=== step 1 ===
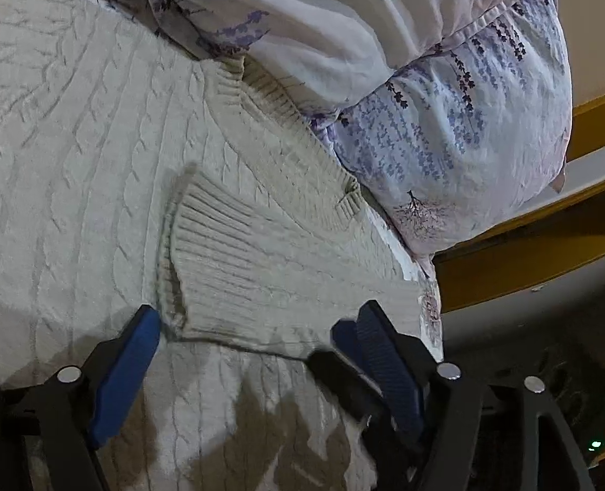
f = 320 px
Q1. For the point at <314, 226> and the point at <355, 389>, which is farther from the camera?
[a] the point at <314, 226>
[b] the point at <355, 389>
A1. a

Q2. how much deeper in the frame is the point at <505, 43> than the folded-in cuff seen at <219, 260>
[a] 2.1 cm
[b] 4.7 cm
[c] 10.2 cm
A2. c

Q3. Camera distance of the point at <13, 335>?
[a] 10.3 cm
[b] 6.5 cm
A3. b

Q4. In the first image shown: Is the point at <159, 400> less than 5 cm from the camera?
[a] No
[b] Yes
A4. a

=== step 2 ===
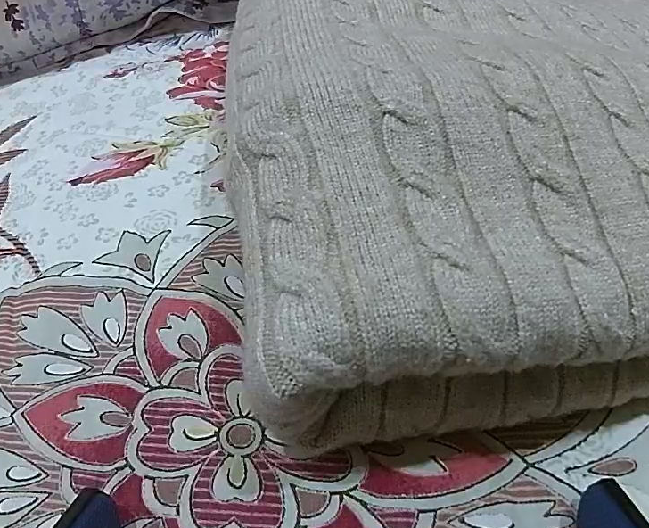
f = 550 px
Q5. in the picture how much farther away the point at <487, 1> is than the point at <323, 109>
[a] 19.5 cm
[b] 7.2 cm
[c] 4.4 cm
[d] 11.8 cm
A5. b

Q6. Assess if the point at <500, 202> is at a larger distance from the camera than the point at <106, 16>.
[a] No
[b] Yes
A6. a

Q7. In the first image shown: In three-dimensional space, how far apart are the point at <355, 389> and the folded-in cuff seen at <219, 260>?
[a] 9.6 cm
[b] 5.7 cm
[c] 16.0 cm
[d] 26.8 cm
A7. a

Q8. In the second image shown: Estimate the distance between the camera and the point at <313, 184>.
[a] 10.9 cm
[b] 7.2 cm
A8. a

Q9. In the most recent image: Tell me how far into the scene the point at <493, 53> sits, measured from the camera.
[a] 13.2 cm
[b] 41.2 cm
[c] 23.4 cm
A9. a

